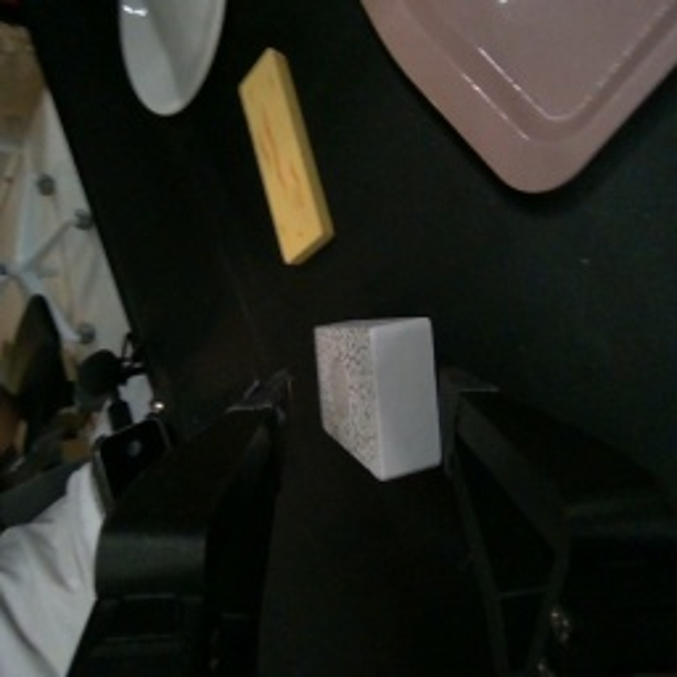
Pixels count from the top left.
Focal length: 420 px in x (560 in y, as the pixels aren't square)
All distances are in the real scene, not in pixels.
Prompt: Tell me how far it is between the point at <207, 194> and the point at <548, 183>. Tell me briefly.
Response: About 18.6 cm, straight-line.

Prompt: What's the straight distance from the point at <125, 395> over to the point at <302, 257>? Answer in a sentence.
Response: It's about 18.4 cm.

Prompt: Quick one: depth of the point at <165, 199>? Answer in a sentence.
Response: It's about 27.2 cm away.

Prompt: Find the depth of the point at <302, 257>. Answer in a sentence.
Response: It's about 20.5 cm away.

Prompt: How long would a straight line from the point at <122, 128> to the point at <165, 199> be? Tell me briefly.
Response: Approximately 6.6 cm.

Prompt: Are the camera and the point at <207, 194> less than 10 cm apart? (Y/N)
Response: N.

